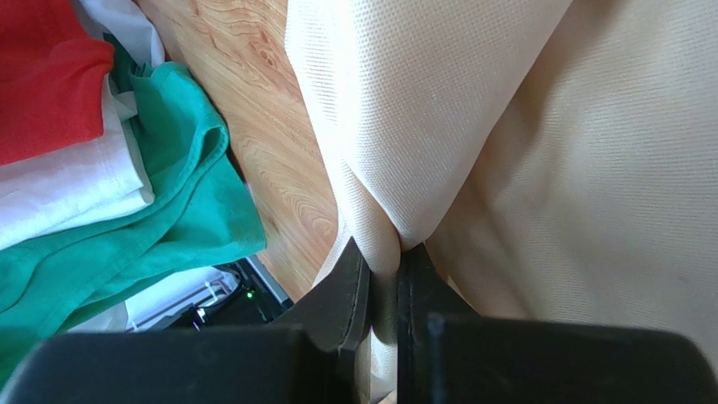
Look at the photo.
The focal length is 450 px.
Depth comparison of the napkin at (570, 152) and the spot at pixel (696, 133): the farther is the napkin at (570, 152).
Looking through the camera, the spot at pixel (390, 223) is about 11 centimetres away.
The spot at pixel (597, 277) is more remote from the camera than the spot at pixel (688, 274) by 2 centimetres.
